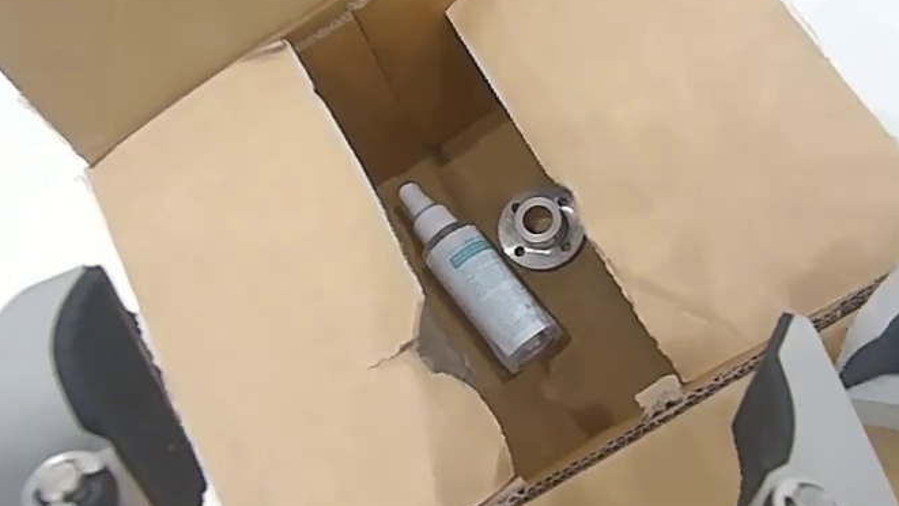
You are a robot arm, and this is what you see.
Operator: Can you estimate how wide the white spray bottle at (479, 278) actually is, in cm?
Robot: 3.8 centimeters
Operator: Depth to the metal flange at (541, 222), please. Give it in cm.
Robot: 39.9 centimeters
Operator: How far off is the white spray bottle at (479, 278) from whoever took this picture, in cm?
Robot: 37.1 centimeters
